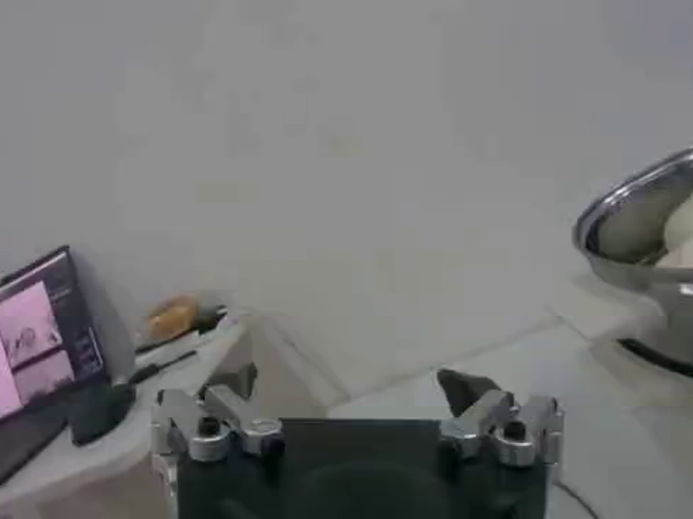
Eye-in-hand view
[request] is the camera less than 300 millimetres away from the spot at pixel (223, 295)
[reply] no
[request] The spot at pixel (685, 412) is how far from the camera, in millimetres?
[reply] about 320 millimetres
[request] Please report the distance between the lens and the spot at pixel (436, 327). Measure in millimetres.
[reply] about 744 millimetres
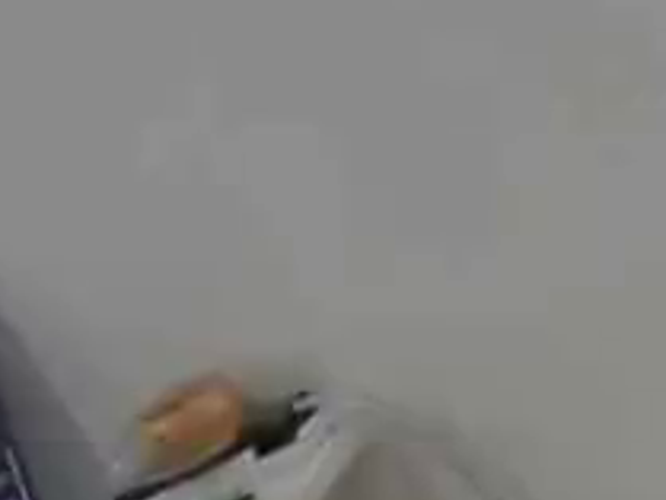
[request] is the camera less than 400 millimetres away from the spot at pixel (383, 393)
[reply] no
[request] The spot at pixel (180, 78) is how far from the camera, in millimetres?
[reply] about 768 millimetres
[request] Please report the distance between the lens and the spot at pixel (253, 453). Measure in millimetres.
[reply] about 729 millimetres
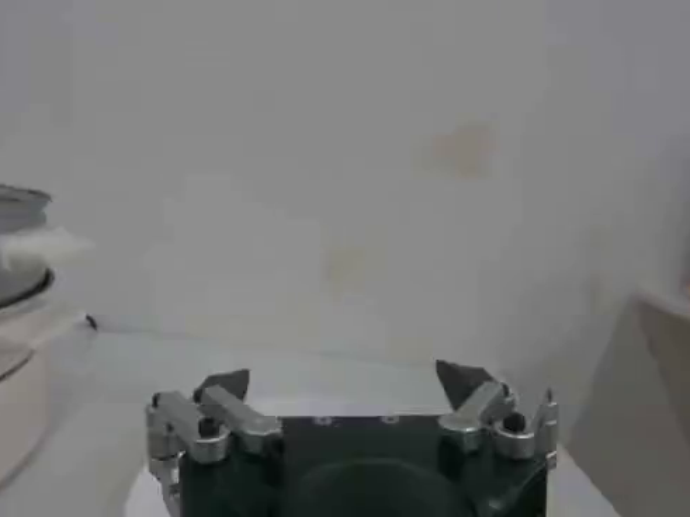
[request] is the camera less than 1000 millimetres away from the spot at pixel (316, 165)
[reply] yes
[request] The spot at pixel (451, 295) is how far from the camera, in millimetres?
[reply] about 683 millimetres
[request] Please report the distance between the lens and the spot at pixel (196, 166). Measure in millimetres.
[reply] about 640 millimetres
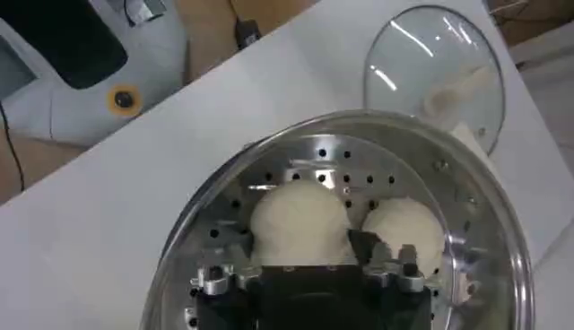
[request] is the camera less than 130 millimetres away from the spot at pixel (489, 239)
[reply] no
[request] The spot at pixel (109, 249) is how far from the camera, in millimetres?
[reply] about 340 millimetres
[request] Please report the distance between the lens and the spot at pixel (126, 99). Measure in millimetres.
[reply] about 791 millimetres
